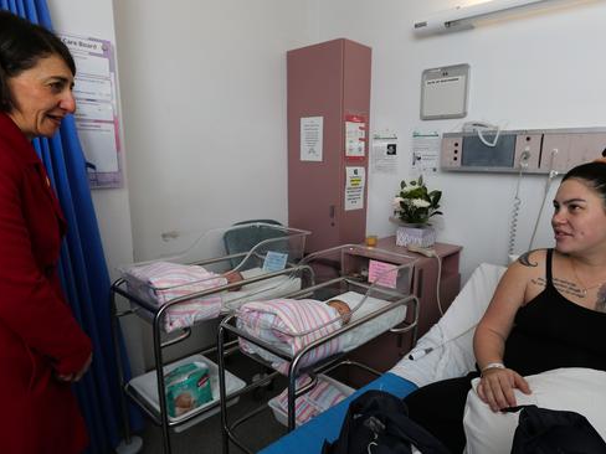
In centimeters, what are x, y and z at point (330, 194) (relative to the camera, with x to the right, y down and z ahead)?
(18, -21, 253)

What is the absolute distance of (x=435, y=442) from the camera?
35.3 inches

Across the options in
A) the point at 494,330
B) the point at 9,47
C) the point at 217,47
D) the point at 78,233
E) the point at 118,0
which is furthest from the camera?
the point at 217,47

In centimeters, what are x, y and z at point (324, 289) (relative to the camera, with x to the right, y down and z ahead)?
(10, 29, 183)

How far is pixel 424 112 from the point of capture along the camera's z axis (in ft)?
7.57

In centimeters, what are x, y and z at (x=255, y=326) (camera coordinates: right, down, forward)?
(-16, 34, 134)

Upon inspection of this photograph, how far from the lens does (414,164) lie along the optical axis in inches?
95.3

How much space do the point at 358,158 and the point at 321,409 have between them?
153 centimetres

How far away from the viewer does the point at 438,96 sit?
7.32 ft

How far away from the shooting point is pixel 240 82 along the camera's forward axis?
2.48 m

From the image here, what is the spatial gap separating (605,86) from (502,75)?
46 cm

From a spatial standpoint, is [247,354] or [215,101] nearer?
[247,354]

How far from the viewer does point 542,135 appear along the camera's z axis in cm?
185

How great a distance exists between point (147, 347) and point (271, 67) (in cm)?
190

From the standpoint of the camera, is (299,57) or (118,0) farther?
(299,57)

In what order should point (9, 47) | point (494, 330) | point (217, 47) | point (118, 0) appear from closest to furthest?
point (9, 47) < point (494, 330) < point (118, 0) < point (217, 47)

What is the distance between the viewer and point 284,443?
1144 millimetres

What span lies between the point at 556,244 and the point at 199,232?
1834 mm

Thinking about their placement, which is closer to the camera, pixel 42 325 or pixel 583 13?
pixel 42 325

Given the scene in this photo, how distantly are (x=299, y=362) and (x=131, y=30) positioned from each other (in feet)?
5.98

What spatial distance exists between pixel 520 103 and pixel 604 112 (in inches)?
14.1

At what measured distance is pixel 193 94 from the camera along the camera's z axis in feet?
7.47

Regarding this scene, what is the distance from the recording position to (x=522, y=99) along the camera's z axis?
1.95 m
